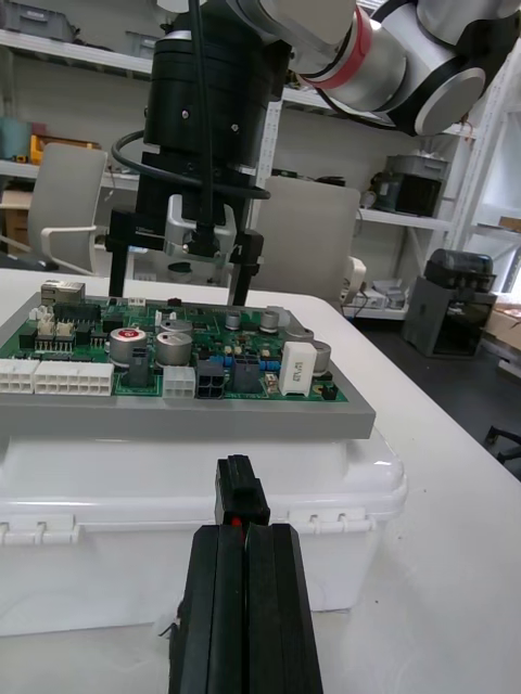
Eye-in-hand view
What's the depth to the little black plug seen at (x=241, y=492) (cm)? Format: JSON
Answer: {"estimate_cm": 11.9}
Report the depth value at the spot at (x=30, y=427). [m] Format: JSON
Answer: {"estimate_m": 0.172}
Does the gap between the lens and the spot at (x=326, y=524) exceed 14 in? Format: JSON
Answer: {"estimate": false}
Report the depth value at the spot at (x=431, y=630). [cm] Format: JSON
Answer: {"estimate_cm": 25.8}
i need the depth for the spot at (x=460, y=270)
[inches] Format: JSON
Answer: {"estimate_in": 96.7}
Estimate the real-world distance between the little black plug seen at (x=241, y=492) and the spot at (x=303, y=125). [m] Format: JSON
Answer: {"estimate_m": 2.960}
